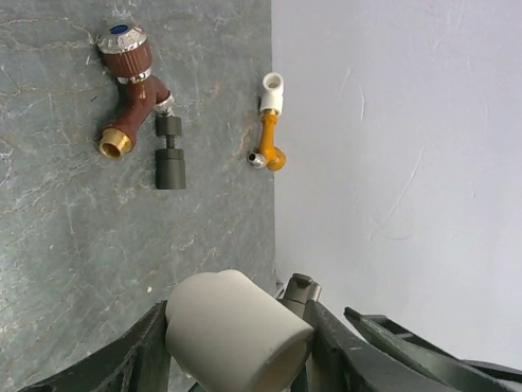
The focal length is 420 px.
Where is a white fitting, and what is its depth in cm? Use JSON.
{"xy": [240, 343], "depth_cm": 11.1}
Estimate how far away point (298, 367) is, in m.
0.123
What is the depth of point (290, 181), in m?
0.844
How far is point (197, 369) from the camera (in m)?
0.119
